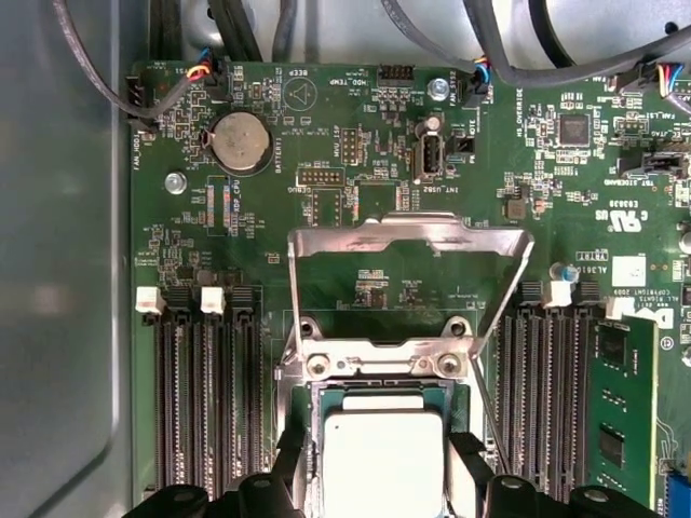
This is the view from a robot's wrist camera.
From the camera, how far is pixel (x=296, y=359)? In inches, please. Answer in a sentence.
Pixel (x=296, y=359) has a depth from the camera of 6.0in.
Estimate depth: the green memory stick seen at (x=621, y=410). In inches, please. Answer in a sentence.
From where the picture was taken, the green memory stick seen at (x=621, y=410) is about 5.5in away.
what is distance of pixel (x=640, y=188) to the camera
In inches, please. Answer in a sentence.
From the lens, pixel (x=640, y=188) is about 6.3in away.
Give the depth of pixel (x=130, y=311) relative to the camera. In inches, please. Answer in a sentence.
The camera sees pixel (x=130, y=311) at a depth of 5.9in.
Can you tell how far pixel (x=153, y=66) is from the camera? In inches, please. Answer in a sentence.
Relative to the camera, pixel (x=153, y=66) sits at a depth of 5.9in.
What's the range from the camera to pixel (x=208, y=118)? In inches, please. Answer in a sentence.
The camera is separated from pixel (x=208, y=118) by 6.0in.
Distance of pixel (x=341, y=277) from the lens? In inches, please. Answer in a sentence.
The camera is separated from pixel (x=341, y=277) by 6.1in.
